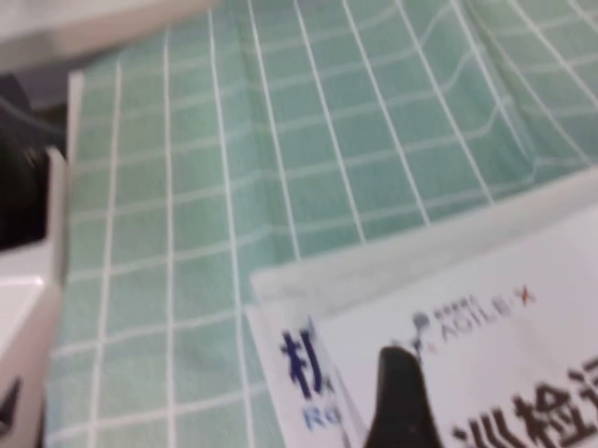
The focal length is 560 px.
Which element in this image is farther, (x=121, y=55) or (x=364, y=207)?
(x=121, y=55)

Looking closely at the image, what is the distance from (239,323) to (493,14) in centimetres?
31.3

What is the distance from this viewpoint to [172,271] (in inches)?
13.56

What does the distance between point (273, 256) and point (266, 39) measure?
0.220 m

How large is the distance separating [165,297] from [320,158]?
0.137 meters

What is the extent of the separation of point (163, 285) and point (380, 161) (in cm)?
15.9

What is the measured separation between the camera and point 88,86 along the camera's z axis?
473mm

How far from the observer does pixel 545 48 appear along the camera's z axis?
408mm

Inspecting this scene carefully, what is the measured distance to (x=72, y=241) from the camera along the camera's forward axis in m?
0.374

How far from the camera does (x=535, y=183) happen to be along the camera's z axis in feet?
1.117

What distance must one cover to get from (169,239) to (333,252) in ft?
0.350

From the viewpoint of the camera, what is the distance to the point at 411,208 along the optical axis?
343 millimetres

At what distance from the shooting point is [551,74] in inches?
15.41

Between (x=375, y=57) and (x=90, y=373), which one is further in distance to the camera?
(x=375, y=57)

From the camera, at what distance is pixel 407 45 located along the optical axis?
1.430 feet

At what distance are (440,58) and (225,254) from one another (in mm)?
220

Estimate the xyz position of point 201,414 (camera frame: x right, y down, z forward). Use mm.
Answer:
(-45, 93, 287)

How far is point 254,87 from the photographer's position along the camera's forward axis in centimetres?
43.7

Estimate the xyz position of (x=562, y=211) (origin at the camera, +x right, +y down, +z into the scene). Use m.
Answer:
(0.151, -0.011, 0.318)

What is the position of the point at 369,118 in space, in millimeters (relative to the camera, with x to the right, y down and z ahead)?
(55, -79, 397)

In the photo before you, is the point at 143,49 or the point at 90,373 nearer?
the point at 90,373
